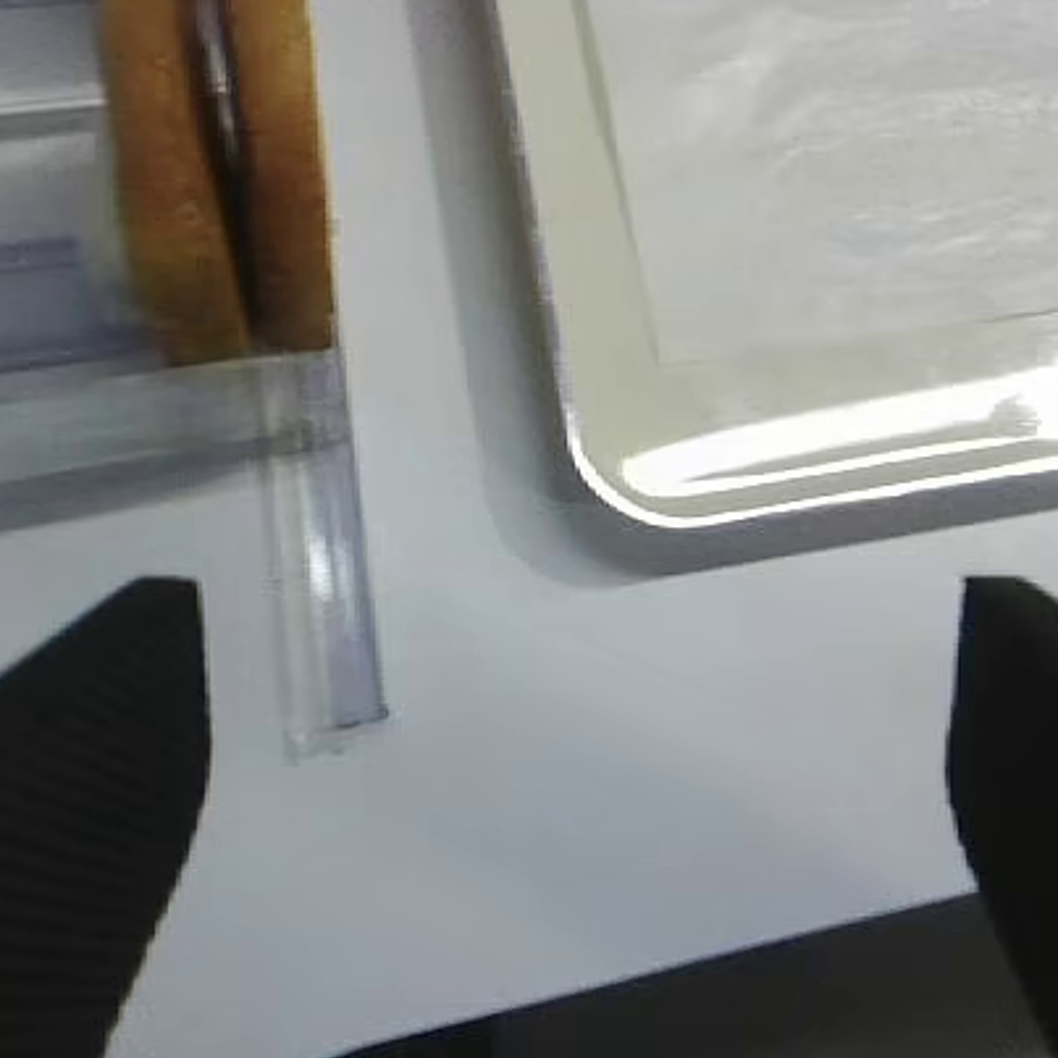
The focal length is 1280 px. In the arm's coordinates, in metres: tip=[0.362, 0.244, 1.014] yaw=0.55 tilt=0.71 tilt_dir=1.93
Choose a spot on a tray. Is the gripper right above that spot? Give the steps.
Tray: at (605, 431)
Spot straight below the gripper: (439, 751)
Error right in the image ≈ 0.042 m
Error up in the image ≈ 0.082 m
Image right, in the arm's axes = (cos(yaw), sin(yaw)) = (cos(0.55), sin(0.55)) = (0.853, 0.523)
Image up, in the arm's axes = (-sin(yaw), cos(yaw)) = (-0.523, 0.853)
Move = error right * image right + error up * image up = 0.042 * (0.853, 0.523) + 0.082 * (-0.523, 0.853) = (-0.007, 0.092) m
Target = tip + move = (0.362, 0.244) + (-0.007, 0.092) = (0.355, 0.336) m
Length of the move = sqrt((-0.007)^2 + 0.092^2) = 0.092 m
Lined up (within 0.02 m)? 0.092 >= 0.02, so no
